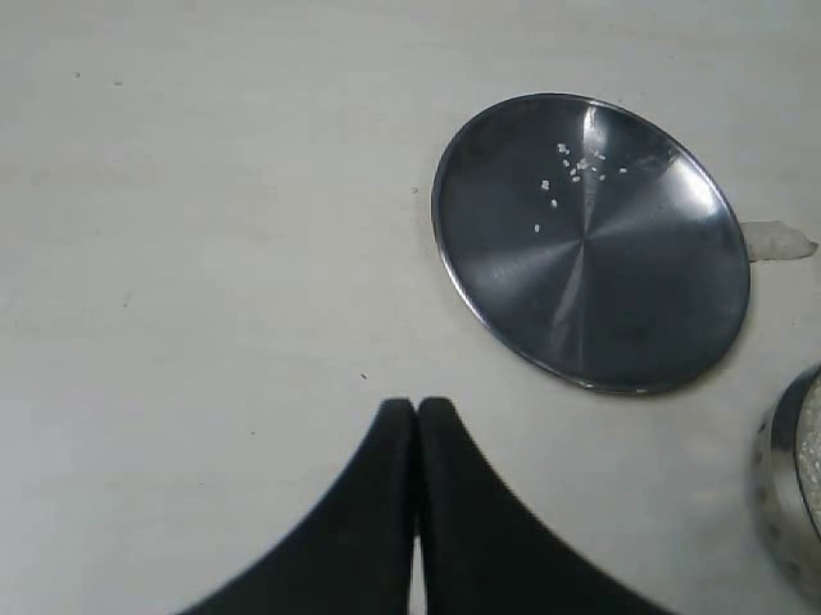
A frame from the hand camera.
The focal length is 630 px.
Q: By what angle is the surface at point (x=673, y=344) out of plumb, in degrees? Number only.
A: 82
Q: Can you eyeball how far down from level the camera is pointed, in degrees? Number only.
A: 63
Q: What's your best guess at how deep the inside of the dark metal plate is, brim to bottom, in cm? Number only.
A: 1.3
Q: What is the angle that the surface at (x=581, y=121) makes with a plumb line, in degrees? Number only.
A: 70
